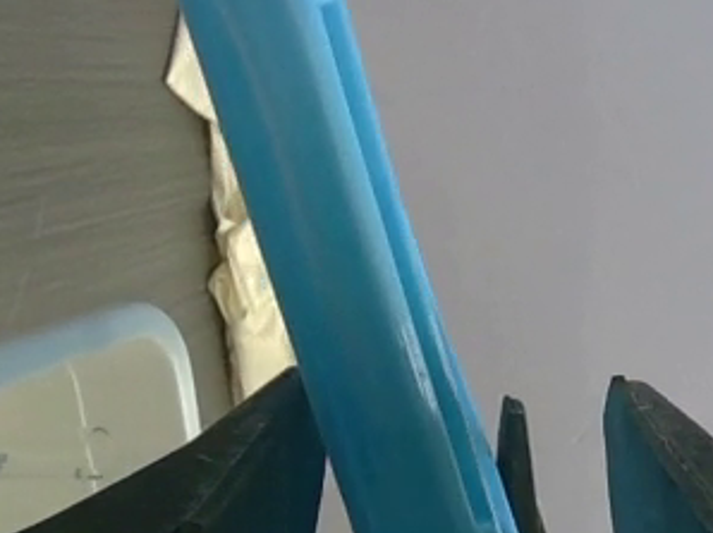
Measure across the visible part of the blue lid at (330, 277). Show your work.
Physical size ≈ 1.8 cm
Edge pixels: (277, 294), (417, 251)
Size in pixels = sqrt((417 - 277)^2 + (294 - 251)^2) = 146 px
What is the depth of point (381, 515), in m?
0.119
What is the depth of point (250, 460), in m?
0.102
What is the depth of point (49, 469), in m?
0.429
